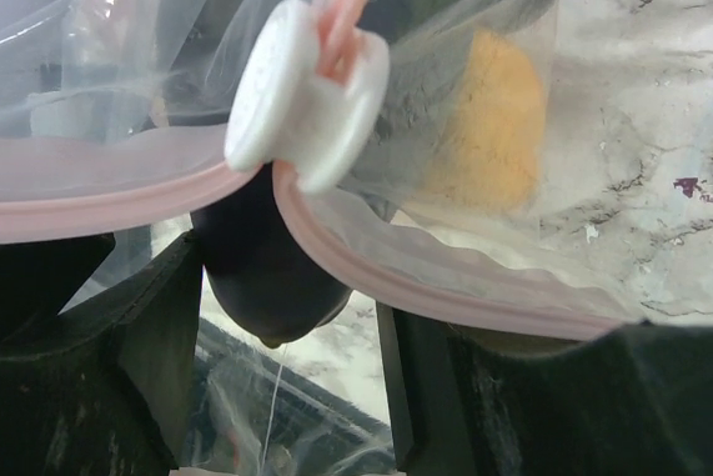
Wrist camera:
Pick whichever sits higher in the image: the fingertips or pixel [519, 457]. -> The fingertips.
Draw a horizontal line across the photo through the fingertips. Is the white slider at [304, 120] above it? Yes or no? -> Yes.
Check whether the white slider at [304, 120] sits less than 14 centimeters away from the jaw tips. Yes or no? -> Yes.
